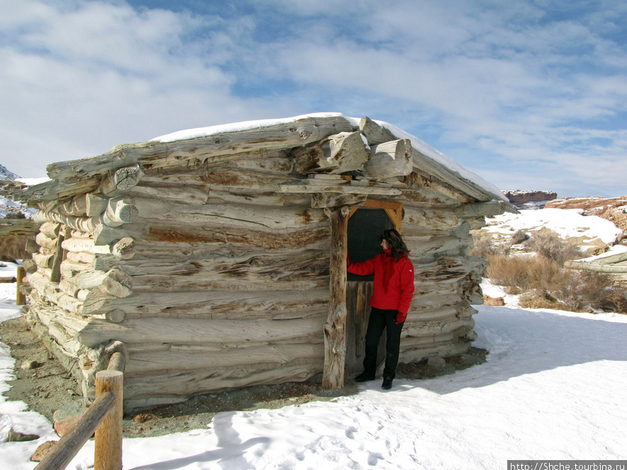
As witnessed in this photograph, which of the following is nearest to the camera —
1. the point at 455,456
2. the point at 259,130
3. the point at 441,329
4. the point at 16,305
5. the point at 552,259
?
the point at 455,456

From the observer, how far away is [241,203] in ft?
16.5

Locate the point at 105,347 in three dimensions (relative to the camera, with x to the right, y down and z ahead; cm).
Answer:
(-209, 112, 419)

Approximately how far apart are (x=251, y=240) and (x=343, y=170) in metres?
1.41

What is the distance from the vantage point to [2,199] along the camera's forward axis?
80.7 ft

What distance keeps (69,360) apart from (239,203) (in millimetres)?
2940

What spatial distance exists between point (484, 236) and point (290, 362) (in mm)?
21711

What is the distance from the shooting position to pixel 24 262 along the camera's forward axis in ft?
28.5

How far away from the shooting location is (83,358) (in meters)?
4.20

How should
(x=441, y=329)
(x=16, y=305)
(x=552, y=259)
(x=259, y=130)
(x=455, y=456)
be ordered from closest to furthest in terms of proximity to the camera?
1. (x=455, y=456)
2. (x=259, y=130)
3. (x=441, y=329)
4. (x=16, y=305)
5. (x=552, y=259)

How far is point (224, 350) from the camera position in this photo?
15.9 ft

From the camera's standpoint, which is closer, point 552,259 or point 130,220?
point 130,220

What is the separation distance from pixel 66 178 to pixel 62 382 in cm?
270

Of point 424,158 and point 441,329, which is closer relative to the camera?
point 424,158

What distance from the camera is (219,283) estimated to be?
4.90 m

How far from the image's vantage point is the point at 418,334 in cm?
636

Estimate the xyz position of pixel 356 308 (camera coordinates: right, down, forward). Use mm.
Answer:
(605, 1052, 5946)

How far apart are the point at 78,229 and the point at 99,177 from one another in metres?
1.53

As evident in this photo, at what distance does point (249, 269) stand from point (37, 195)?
2311 mm

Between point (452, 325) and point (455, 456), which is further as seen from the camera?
point (452, 325)

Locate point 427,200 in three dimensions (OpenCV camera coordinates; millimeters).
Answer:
(1764, -532, 6464)

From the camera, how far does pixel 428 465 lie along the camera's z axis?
348 centimetres

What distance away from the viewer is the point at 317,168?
201 inches
